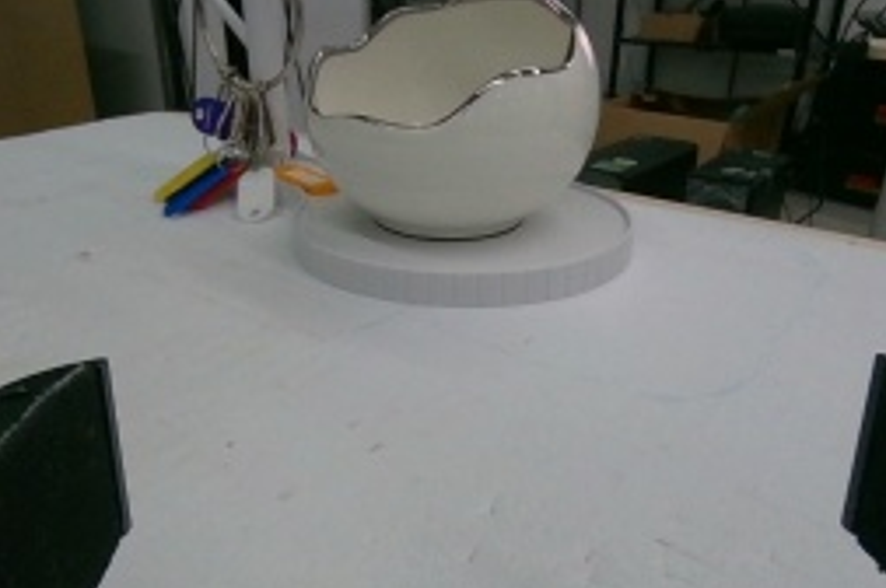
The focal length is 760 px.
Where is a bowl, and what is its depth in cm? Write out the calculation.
Pixel: (509, 113)
Edges: (325, 160), (595, 75)
Size in the image = √((595 - 325)² + (160 - 75)²) = 283 px
Actual size ≈ 12.0 cm
Depth = focal length · actual size / size in the image = 760 · 12.0 / 283 = 32.2 cm
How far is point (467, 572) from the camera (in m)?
0.182
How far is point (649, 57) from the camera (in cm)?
313.6
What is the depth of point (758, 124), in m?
2.382
